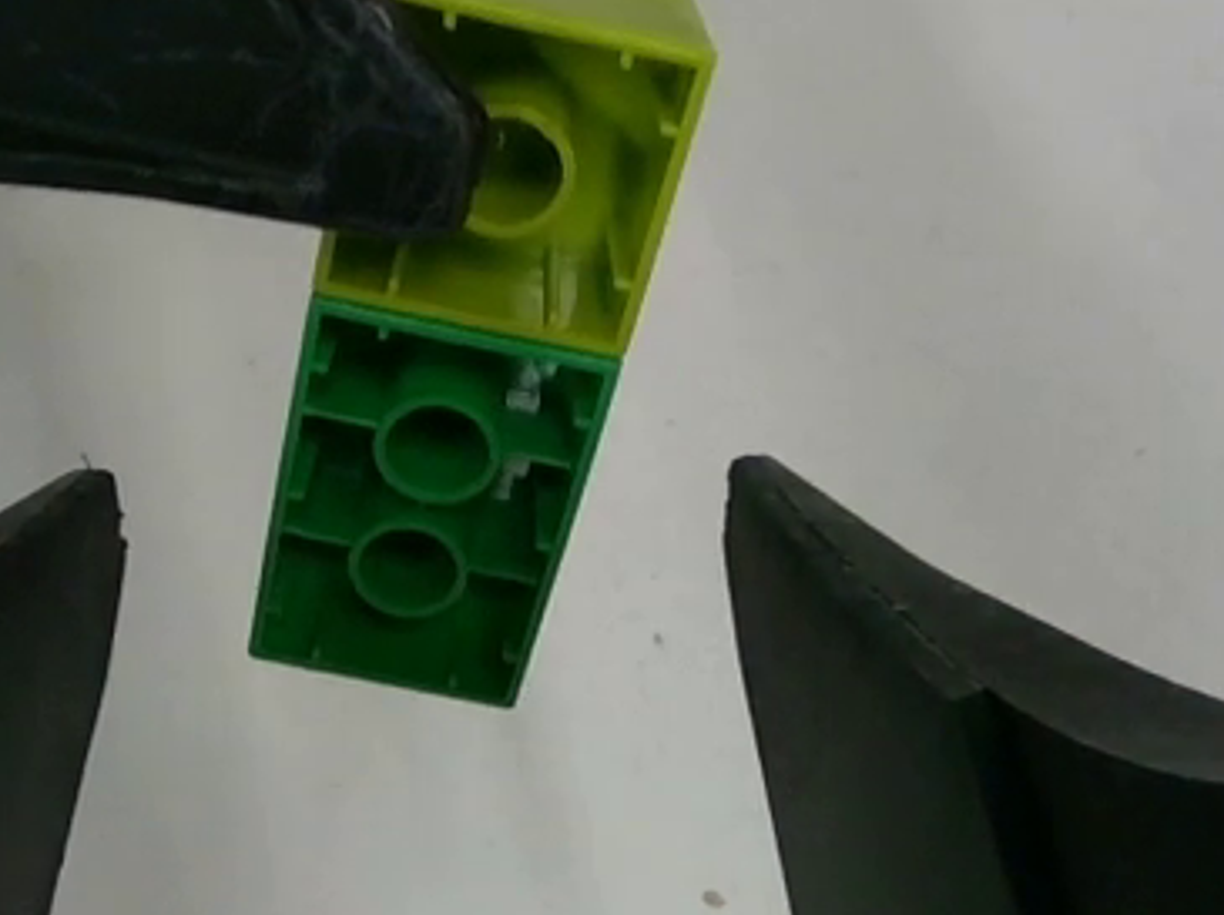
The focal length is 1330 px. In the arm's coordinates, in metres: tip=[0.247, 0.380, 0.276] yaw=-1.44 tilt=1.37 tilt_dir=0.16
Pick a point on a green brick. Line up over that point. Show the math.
Green brick: at (427, 511)
Spot straight below the gripper: (423, 492)
Gap right in the image ≈ 0.001 m
Gap up in the image ≈ -0.004 m
Image right, in the arm's axes = (cos(yaw), sin(yaw)) = (cos(-1.44), sin(-1.44)) = (0.130, -0.991)
Image up, in the arm's axes = (-sin(yaw), cos(yaw)) = (0.991, 0.130)
Move = gap right × image right + gap up × image up = 0.001 × (0.130, -0.991) + (-0.004) × (0.991, 0.130) = (-0.004, -0.002) m
Target = tip + move = (0.247, 0.380) + (-0.004, -0.002) = (0.243, 0.378) m
Distance to move = √((-0.004)² + (-0.002)²) = 0.004 m
Lined up to begin with (within 0.02 m)? 0.004 < 0.02, so yes
